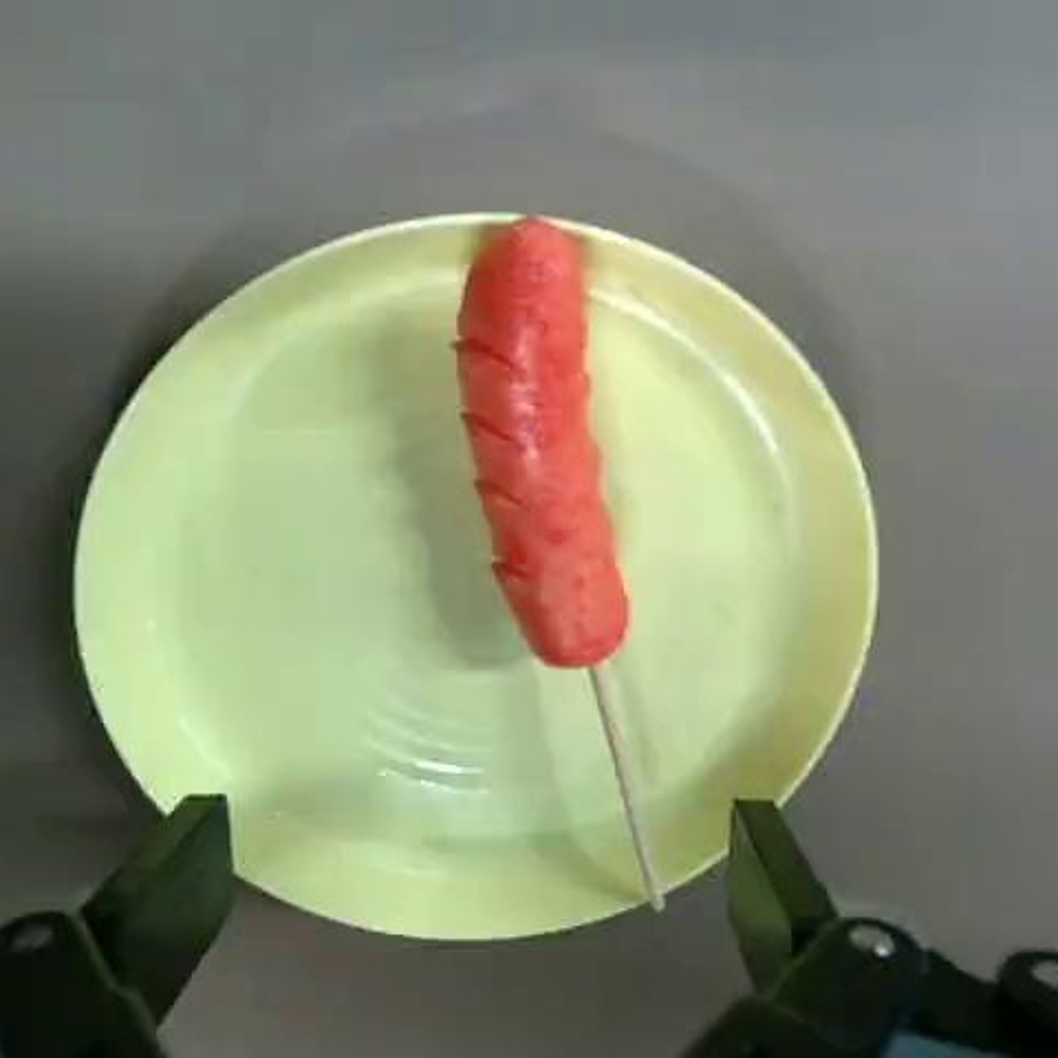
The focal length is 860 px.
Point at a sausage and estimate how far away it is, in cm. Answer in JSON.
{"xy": [547, 452], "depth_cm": 17.4}
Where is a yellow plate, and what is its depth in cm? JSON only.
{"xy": [318, 730], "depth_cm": 21.9}
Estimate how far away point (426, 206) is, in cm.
18.2
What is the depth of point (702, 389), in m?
0.20
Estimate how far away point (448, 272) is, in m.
0.18
